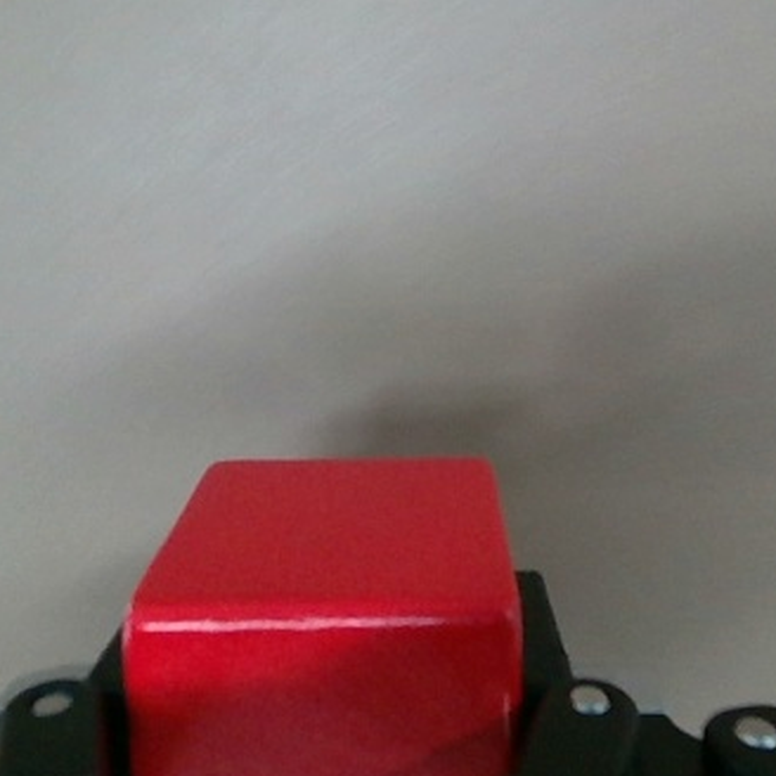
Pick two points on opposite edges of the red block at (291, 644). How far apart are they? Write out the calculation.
Actual size ~ 4.9 cm
Opposite edges: (124, 644), (519, 644)
Size in the image = 519 - 124 = 395 px
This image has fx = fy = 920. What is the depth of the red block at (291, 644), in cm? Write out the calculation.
Distance = focal length * actual size / size in the image = 920 * 4.9 / 395 = 11.4 cm
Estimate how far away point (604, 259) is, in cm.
22.4
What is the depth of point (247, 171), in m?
0.22
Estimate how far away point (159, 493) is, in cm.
22.9
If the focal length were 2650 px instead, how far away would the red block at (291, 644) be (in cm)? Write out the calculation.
Distance = focal length * actual size / size in the image = 2650 * 4.9 / 395 = 32.9 cm
